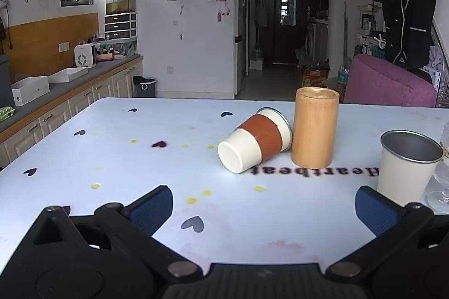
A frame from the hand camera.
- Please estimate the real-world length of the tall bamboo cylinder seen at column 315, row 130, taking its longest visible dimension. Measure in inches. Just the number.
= 5.3
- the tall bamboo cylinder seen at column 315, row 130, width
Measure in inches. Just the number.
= 2.7
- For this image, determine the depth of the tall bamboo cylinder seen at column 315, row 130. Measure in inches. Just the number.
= 16.5
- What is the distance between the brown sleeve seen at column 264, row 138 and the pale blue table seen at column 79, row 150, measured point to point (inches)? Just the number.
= 14.6
